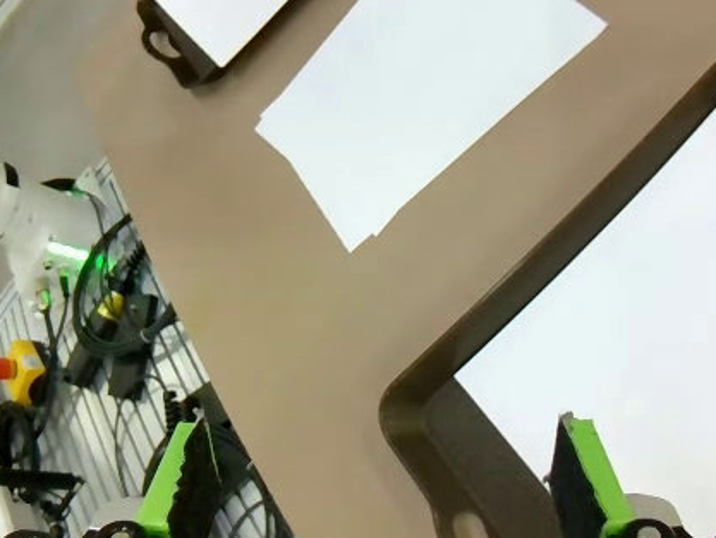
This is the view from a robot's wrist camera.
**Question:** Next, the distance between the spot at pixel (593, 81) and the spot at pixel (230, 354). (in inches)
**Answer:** Roughly 15.7 inches

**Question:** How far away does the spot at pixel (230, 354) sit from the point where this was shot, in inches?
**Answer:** Roughly 22.2 inches

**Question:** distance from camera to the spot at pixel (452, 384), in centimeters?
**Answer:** Roughly 44.2 centimeters

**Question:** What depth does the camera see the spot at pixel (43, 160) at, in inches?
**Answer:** Roughly 101.6 inches

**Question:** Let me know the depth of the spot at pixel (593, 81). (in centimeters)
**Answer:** Roughly 45.9 centimeters

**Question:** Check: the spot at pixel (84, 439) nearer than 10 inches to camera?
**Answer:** No

